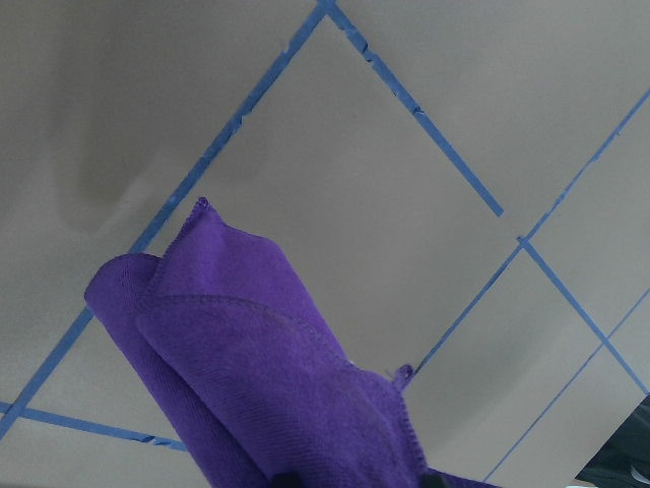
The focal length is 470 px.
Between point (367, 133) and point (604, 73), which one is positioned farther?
point (604, 73)

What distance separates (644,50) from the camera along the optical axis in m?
0.545

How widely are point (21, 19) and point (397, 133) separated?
0.291 meters

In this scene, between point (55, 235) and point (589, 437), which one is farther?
point (589, 437)

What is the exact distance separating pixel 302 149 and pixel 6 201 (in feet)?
0.699

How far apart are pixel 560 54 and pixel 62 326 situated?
527 mm

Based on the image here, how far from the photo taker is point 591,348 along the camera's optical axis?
84.4cm

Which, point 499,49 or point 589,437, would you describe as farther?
point 589,437

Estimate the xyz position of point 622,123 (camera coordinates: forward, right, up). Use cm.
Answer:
(58.7, 36.9, 15.4)

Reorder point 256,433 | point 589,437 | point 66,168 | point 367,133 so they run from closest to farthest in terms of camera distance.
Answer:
point 256,433
point 66,168
point 367,133
point 589,437

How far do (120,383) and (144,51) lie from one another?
0.891 feet

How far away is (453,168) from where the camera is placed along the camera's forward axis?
484 millimetres

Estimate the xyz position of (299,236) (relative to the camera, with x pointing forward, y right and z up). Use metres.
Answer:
(0.431, -0.024, 0.010)

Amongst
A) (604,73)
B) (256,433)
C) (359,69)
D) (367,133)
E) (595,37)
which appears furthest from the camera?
(604,73)

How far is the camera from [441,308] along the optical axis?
58.1 centimetres

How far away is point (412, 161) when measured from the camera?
1.490 ft

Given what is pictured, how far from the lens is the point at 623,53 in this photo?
52.9 cm

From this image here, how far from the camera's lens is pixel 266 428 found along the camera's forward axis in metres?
0.195

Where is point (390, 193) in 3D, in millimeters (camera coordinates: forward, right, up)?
(459, 63, 52)

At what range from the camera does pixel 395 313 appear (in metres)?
0.545

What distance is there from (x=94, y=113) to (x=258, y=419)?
9.04 inches

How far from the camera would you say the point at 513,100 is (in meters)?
0.482

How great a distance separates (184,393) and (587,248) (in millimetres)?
647
